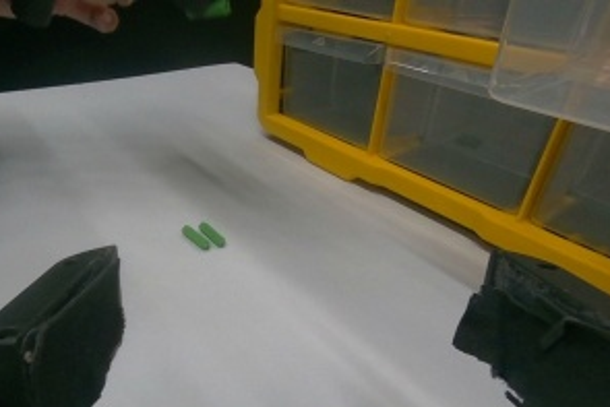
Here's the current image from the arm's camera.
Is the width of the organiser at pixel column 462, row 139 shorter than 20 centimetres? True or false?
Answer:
True
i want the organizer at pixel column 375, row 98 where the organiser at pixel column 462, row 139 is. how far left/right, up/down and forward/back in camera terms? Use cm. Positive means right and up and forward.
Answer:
(4.6, -4.1, -4.3)
